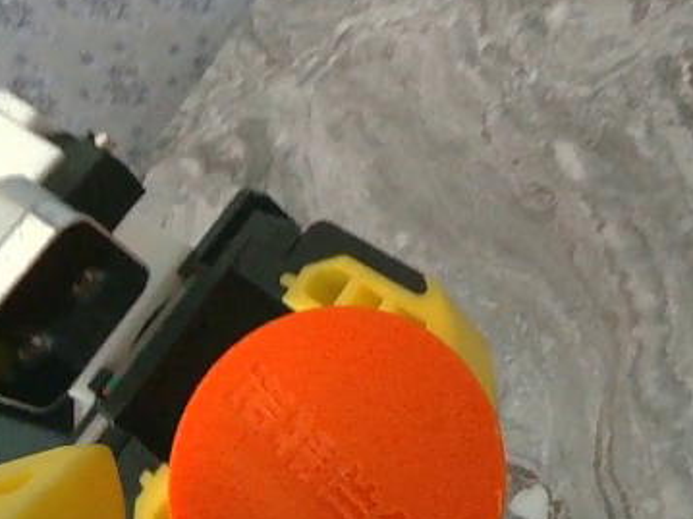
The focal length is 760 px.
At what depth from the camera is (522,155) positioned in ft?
1.391

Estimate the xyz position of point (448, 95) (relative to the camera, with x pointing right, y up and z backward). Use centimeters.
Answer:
(6.7, 10.8, -48.6)

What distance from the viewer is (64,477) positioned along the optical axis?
0.087 metres

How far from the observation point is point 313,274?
0.676 feet

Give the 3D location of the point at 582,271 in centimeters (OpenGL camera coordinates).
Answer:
(11.7, -0.6, -36.7)

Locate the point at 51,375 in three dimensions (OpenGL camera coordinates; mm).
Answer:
(-68, -27, -186)

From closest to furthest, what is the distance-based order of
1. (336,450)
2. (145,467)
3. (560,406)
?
(336,450)
(145,467)
(560,406)

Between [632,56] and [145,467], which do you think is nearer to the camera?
[145,467]

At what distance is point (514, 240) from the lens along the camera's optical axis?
403 mm

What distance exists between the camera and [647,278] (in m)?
0.342

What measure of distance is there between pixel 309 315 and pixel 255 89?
56.0 cm

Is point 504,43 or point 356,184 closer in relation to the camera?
point 504,43

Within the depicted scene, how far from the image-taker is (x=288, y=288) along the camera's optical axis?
0.677 ft

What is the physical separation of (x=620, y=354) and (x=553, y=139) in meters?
0.134

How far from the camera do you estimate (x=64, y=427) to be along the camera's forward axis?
0.998 ft

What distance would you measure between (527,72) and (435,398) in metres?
0.372

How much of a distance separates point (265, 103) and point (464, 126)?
0.224m

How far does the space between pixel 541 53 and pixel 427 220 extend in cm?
12.5

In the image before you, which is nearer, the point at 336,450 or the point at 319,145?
the point at 336,450

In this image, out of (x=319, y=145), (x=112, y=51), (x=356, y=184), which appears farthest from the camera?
(x=112, y=51)

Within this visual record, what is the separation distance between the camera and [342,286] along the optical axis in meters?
0.209

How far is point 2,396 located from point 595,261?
27.5cm

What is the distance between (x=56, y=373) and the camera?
18.7 centimetres
